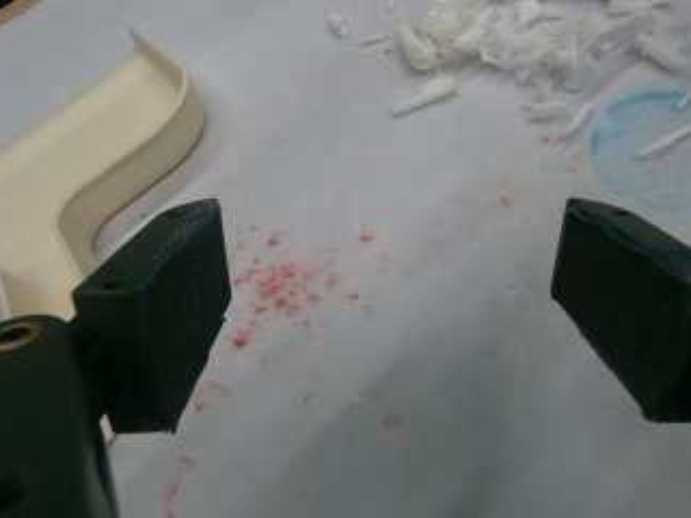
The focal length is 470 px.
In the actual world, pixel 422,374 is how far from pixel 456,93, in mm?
Approximately 109 mm.
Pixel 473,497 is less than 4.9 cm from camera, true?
Nope.
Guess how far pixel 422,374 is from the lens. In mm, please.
Approximately 125 mm.
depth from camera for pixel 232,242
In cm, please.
Approximately 16.8 cm.
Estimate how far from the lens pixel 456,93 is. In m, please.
Approximately 0.176 m.
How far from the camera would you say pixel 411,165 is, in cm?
Approximately 16.4 cm.
